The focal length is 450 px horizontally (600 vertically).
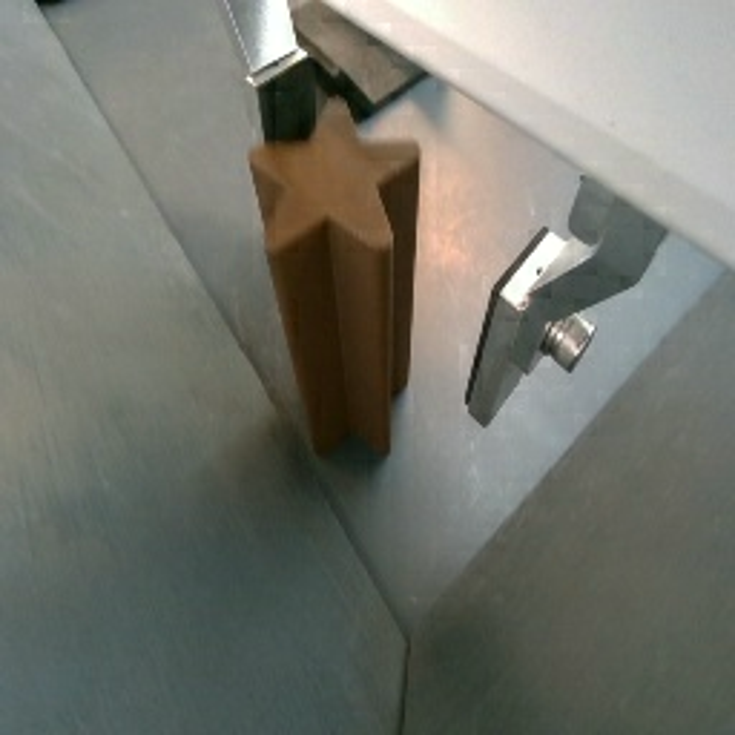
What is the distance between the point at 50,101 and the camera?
0.28 meters

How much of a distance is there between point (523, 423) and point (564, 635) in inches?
3.52

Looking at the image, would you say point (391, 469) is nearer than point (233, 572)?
No

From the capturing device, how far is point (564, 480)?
0.578 ft

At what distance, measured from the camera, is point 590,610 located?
0.13 m

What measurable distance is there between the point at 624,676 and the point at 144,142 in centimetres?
34.5

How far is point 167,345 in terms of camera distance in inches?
7.43

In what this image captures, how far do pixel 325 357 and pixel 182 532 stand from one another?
6.3 centimetres

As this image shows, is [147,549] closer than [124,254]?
Yes

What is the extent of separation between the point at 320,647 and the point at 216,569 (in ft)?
0.12

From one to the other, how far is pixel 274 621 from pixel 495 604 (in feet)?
0.24

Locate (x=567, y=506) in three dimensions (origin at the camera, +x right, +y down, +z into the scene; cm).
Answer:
(7.7, 3.9, 16.5)

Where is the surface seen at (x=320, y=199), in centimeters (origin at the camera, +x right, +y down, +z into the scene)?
(-1.1, -3.6, 12.9)

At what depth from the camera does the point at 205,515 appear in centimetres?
14.6

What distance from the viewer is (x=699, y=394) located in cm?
16.8

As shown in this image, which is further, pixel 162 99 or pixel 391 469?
pixel 162 99

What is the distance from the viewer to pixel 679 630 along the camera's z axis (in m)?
0.11

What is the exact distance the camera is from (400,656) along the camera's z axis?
15.6 centimetres

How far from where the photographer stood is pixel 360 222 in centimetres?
12.4

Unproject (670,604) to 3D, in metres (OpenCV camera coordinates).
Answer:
(0.082, 0.047, 0.116)

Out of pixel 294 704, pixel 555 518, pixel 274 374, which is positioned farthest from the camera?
pixel 274 374

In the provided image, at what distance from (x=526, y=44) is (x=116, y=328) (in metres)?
0.17

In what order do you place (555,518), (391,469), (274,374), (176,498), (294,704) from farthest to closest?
(274,374), (391,469), (555,518), (176,498), (294,704)
